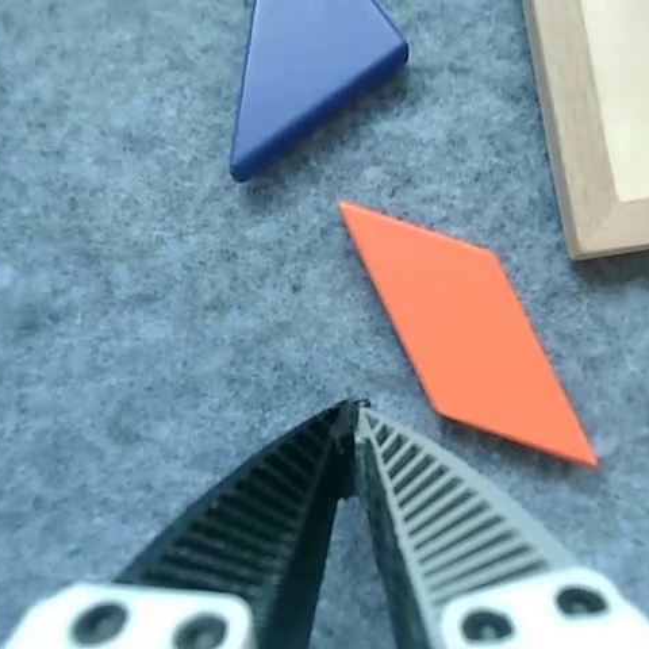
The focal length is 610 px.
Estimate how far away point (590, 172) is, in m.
0.124
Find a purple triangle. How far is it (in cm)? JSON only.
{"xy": [304, 61], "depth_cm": 12.7}
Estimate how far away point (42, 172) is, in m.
0.136
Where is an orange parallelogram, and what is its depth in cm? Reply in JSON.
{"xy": [467, 331], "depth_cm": 12.3}
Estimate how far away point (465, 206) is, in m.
0.133
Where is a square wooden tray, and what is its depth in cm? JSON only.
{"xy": [575, 162], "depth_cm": 12.4}
